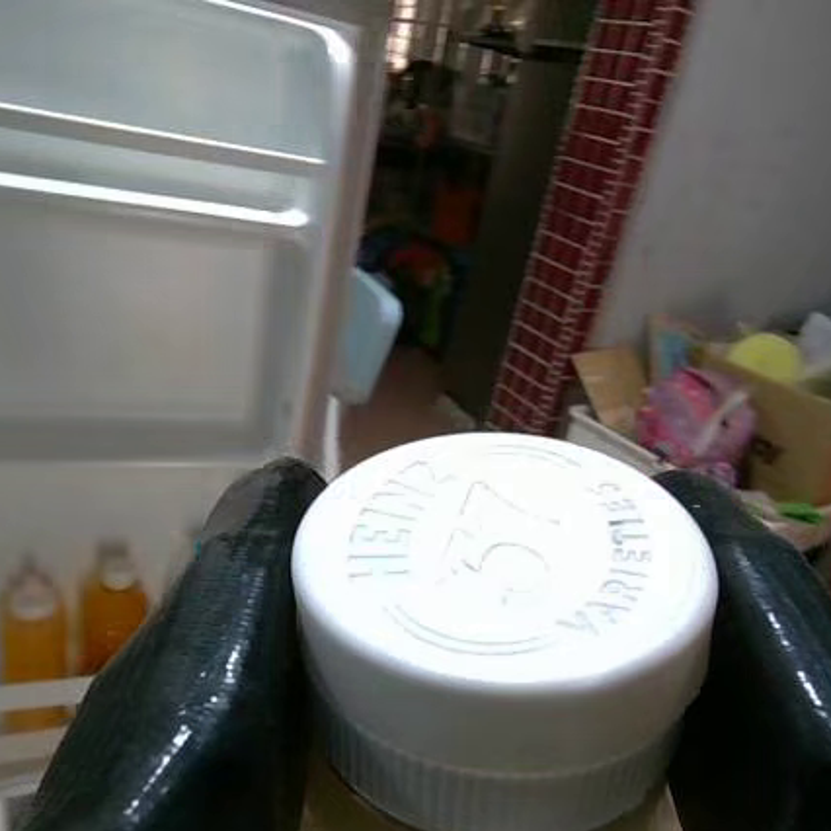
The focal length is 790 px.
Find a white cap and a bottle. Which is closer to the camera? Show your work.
White cap: at (508, 593), depth ≈ 6.4 cm
Bottle: at (32, 605), depth ≈ 68.9 cm
Depths: 6.4 < 68.9
Closer to the camera: white cap
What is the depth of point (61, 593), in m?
0.710
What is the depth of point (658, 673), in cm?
6.1
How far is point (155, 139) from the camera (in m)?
0.518
